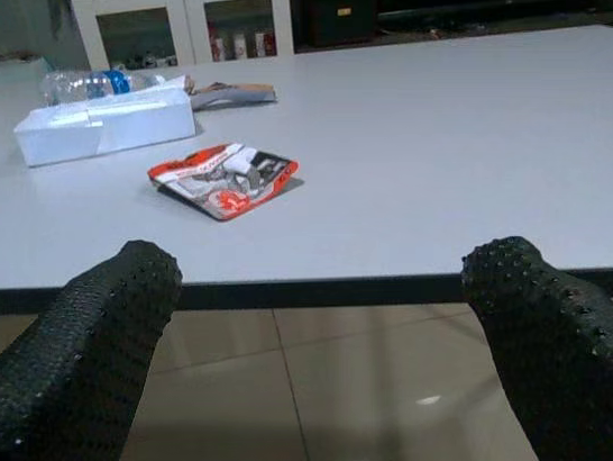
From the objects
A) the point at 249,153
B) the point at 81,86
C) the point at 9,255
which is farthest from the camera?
the point at 81,86

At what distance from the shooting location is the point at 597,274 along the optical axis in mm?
209

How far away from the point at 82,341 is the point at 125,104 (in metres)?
0.399

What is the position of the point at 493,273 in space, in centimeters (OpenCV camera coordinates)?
(3.8, 0.9, 9.3)

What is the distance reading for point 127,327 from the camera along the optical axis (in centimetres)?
7.4

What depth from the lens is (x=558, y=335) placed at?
0.238 ft

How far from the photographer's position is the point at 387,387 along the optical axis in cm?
106.0

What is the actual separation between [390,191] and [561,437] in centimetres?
22.7

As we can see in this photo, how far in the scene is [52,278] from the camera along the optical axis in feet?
0.752

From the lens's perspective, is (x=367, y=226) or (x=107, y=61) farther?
(x=107, y=61)

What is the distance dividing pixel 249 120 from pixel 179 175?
168 millimetres

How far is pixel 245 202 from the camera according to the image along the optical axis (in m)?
0.284

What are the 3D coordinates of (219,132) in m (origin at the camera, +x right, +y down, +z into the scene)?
(-0.084, -0.094, 0.432)

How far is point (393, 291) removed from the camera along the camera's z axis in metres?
0.219

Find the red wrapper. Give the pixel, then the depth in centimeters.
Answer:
(223, 179), 31.0 centimeters

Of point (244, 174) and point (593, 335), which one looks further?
point (244, 174)

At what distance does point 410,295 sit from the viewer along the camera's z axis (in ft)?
0.719
